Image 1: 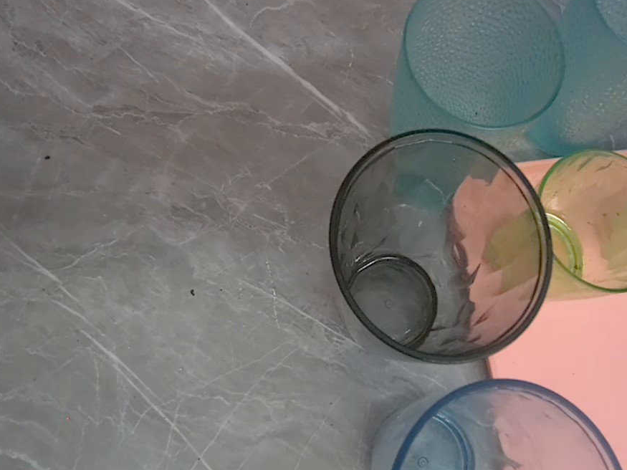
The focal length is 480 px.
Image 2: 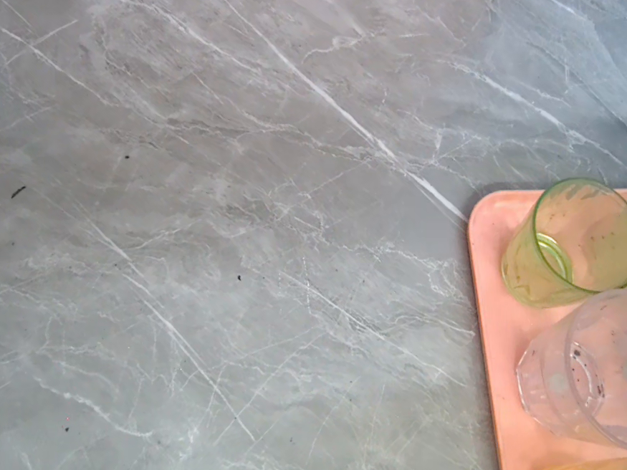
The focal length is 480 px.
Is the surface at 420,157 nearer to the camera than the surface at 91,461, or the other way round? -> the surface at 91,461
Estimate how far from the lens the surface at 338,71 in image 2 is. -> 422 mm, roughly.
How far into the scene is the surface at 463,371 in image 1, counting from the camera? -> Its depth is about 293 mm.
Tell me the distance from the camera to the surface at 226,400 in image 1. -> It's 289 mm away.
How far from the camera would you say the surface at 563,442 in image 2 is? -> The depth is 315 mm.
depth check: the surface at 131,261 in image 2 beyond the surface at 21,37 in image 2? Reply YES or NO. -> NO
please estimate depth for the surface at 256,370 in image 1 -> I'd estimate 294 mm.
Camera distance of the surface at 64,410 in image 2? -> About 327 mm from the camera.
